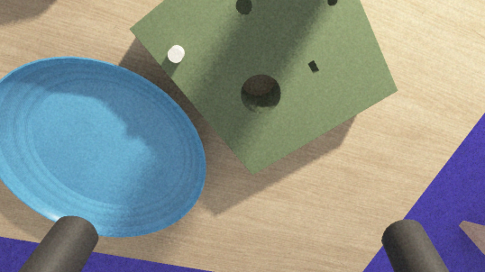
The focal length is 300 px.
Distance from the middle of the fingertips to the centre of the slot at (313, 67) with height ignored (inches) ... 3
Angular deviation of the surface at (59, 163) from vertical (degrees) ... 90
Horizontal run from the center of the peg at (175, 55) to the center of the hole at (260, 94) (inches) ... 3
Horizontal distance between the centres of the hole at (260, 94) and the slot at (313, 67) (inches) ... 2
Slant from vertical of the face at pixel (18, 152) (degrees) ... 57
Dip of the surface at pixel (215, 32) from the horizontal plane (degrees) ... 0
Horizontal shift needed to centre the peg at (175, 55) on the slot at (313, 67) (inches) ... 5
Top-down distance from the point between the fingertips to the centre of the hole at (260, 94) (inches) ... 1
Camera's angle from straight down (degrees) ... 27
